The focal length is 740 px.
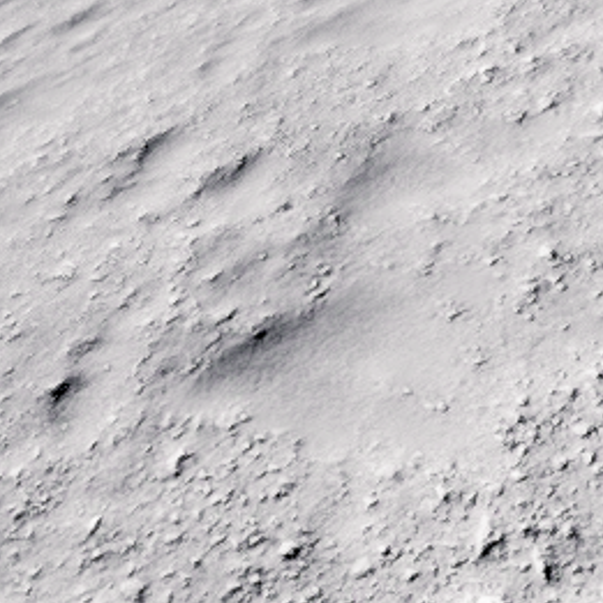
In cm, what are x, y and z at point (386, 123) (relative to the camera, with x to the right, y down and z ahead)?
(59, -135, 604)

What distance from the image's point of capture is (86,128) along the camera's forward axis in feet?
24.2

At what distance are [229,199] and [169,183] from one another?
698 mm

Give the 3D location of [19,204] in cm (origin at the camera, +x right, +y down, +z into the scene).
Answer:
(-266, -92, 662)

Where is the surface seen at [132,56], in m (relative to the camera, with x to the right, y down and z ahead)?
(-1.96, -2.79, 8.35)

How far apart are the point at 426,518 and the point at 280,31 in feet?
18.4

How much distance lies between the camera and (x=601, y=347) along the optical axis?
405 cm

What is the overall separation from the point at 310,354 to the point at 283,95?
313 cm

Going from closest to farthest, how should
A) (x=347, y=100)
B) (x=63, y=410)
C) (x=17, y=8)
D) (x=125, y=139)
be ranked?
(x=63, y=410) < (x=347, y=100) < (x=125, y=139) < (x=17, y=8)

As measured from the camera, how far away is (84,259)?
5.73 m

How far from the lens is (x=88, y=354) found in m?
4.90

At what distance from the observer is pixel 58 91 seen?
325 inches

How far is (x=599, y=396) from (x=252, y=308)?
2010 mm

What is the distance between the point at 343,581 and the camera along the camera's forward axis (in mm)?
3448

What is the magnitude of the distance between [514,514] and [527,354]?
36.5 inches

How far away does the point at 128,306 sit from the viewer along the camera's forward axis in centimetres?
519

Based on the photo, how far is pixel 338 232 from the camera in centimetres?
524

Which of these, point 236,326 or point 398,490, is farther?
point 236,326

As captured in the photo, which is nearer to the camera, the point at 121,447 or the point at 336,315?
the point at 121,447

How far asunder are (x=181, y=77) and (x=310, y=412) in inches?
184

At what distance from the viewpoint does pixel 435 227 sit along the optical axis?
502cm

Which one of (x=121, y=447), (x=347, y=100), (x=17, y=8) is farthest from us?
(x=17, y=8)

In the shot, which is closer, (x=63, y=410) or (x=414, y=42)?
(x=63, y=410)
